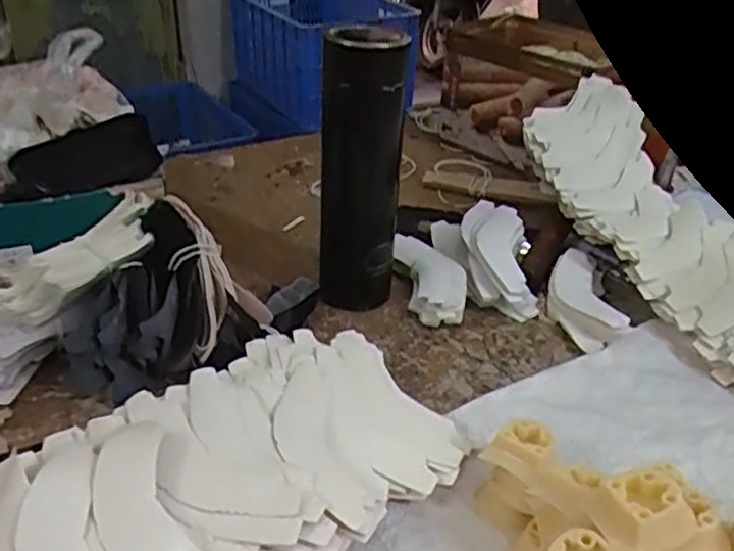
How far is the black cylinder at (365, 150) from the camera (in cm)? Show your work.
Opposite edges: (371, 24), (350, 312)
True size ≈ 23.7 cm
Size in the image = √((371 - 350)² + (312 - 24)²) = 289 px
Focal length ≈ 690 px
Depth = focal length × true size / size in the image = 690 × 23.7 / 289 = 56.6 cm
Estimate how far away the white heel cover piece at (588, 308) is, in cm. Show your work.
Opposite edges: (558, 258), (609, 343)
True size ≈ 8.6 cm
Size in the image = √((609 - 558)² + (343 - 258)²) = 99 px
Depth = focal length × true size / size in the image = 690 × 8.6 / 99 = 59.9 cm
